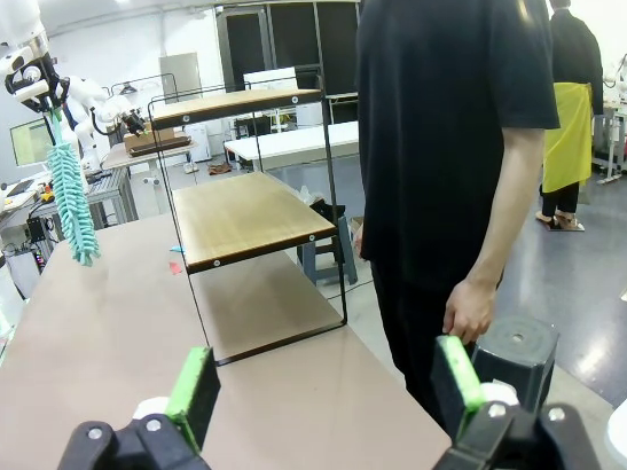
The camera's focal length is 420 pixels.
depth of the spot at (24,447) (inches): 15.5
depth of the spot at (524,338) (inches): 44.2
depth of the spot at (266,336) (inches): 23.9
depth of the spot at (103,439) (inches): 3.3
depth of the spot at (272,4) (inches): 245.4
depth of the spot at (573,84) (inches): 79.8
